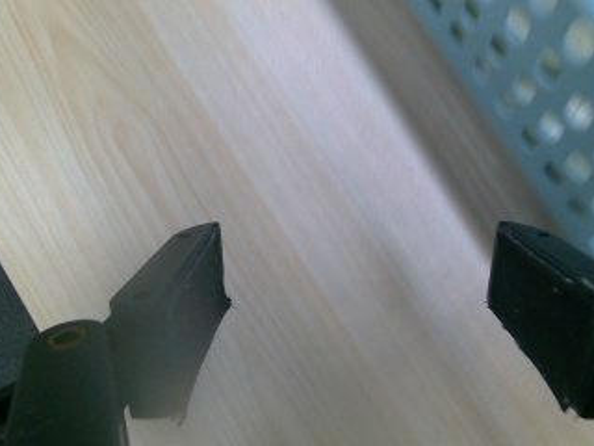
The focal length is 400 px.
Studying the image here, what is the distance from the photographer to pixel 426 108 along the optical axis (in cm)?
16.2

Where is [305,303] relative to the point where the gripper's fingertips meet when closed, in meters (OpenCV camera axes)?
(-0.012, 0.026, 0.053)

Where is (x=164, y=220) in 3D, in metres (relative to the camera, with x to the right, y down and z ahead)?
(-0.055, -0.001, 0.172)

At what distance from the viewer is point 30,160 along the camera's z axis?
18.0 cm

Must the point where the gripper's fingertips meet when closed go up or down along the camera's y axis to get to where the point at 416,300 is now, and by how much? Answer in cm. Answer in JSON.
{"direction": "down", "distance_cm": 2.5}

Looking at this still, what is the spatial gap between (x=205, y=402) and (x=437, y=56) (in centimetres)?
17.1

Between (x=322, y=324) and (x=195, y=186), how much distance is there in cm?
7.7

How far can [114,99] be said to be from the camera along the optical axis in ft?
0.582

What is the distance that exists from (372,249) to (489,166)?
0.058 m

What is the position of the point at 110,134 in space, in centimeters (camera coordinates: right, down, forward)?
(-7.9, -3.8, 17.7)

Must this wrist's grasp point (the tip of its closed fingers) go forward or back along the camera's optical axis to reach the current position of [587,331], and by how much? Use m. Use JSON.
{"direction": "back", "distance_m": 0.047}

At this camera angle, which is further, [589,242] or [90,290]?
[90,290]

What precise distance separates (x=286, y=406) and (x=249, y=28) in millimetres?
158

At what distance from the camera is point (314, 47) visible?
6.66 inches

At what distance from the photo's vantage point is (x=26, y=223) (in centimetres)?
17.8

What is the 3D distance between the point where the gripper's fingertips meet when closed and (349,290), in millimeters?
56

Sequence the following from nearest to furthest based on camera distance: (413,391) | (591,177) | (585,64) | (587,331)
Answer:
1. (587,331)
2. (585,64)
3. (591,177)
4. (413,391)

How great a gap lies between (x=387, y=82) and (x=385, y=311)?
94mm

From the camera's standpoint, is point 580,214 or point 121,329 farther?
point 580,214

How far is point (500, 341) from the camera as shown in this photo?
15.5cm

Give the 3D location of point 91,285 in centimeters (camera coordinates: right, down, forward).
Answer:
(-8.6, 2.6, 17.4)

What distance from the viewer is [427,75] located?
163 millimetres

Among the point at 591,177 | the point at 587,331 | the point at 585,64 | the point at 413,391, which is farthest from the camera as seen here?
the point at 413,391

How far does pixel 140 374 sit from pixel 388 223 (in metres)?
0.115

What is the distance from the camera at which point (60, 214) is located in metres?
0.177

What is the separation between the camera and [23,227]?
0.178m

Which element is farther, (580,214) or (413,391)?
(413,391)
